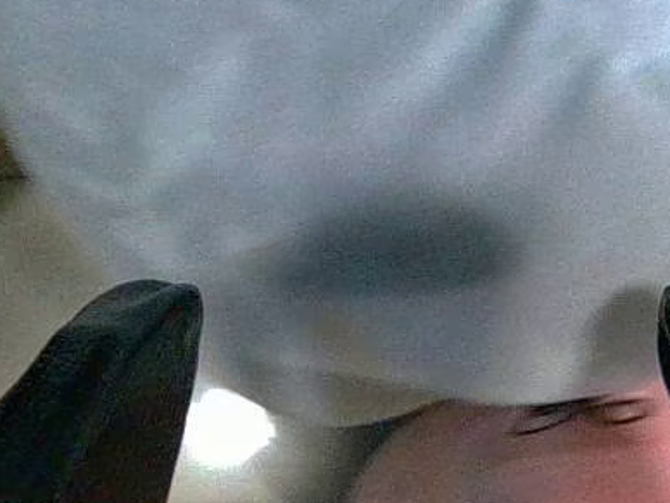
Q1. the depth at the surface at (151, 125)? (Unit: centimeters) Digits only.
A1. 15.7

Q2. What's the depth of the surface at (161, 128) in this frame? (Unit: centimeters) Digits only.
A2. 15.6

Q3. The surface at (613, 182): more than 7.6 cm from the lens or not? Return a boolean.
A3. true

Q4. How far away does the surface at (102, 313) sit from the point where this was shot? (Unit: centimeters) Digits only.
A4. 8.4

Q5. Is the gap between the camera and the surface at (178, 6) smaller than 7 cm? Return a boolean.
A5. false

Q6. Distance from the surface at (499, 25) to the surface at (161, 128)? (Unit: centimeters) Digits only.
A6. 7.6

